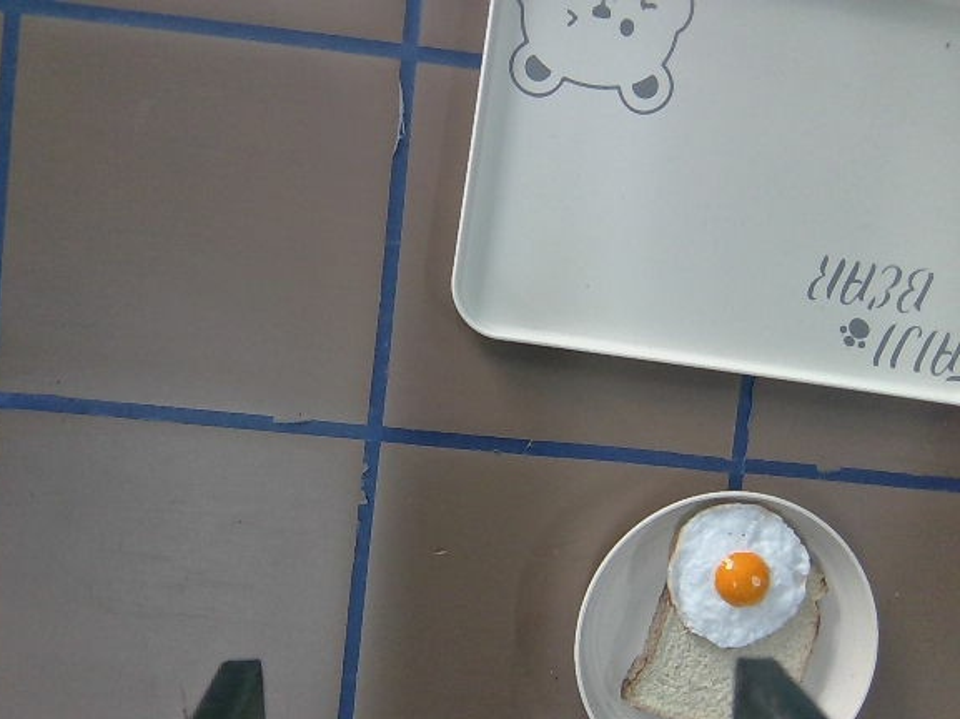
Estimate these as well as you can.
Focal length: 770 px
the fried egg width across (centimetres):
8.9
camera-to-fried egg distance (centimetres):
47.9
